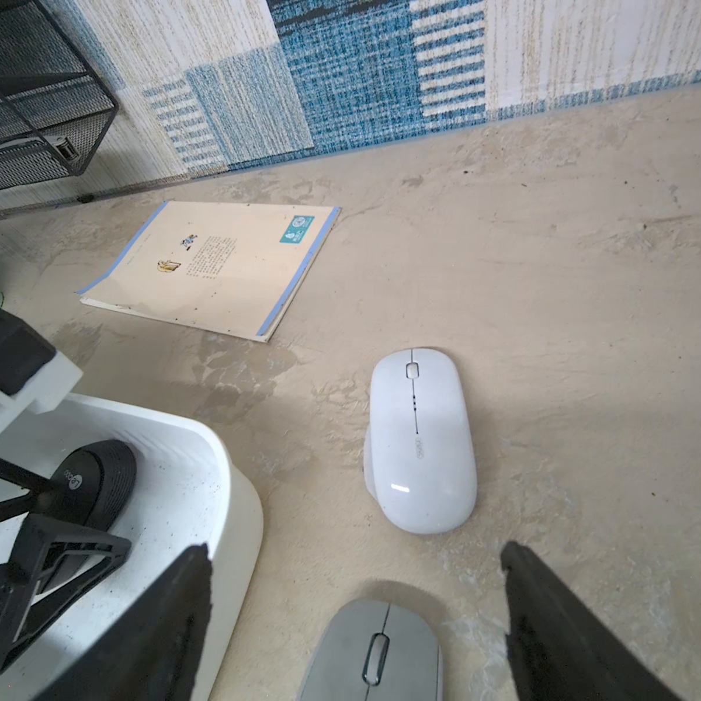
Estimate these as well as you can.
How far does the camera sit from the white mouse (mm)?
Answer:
approx. 219mm
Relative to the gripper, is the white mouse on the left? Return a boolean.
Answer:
false
